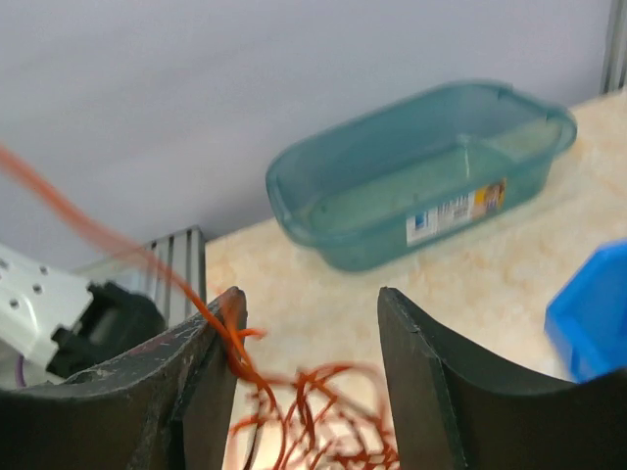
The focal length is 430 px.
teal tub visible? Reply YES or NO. YES
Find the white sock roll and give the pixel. I can't spot any white sock roll.
